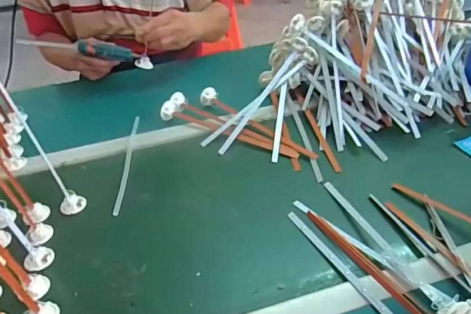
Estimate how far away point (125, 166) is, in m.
0.70
